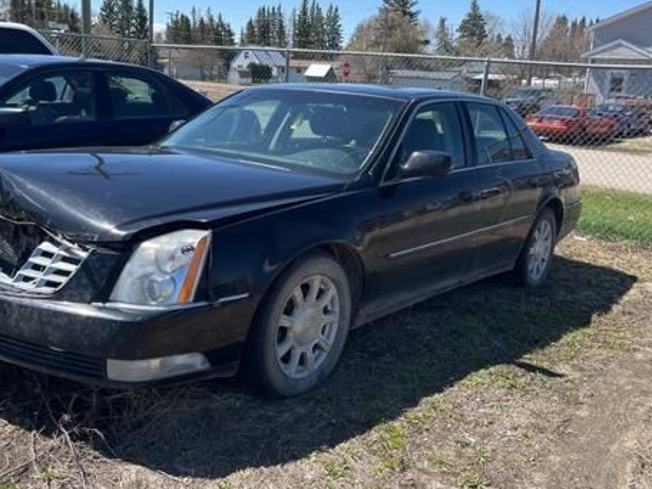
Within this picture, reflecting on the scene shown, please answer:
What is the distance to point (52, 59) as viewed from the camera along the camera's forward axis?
19.4ft

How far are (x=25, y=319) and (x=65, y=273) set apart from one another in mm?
240

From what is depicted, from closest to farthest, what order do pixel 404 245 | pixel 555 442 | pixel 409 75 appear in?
pixel 555 442 < pixel 404 245 < pixel 409 75

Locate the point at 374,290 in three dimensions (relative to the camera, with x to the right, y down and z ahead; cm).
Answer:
(26, 25, 419)

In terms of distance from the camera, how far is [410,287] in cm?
450

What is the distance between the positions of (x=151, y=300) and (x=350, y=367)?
4.91 ft

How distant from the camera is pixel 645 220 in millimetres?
9450

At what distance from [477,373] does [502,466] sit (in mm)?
994

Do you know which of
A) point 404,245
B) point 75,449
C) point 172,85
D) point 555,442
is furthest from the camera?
point 172,85

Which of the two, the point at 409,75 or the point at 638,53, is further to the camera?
the point at 638,53

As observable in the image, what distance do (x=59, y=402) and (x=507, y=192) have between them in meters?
3.32

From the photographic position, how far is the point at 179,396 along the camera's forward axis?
11.6ft

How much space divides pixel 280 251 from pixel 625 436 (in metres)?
1.92

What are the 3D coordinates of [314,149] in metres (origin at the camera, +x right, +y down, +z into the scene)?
(-0.07, -0.54, 4.39)

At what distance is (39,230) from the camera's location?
3.31m

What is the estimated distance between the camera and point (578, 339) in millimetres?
5108

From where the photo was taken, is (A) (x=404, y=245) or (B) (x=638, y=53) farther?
(B) (x=638, y=53)

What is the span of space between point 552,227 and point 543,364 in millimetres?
2009

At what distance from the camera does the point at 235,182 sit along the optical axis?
3724 mm

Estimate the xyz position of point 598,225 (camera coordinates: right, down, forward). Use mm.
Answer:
(3017, -208, 8577)

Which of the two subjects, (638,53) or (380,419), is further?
(638,53)

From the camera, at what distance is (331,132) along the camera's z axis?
4.51 m

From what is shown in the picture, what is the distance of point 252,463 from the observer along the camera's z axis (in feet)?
10.3
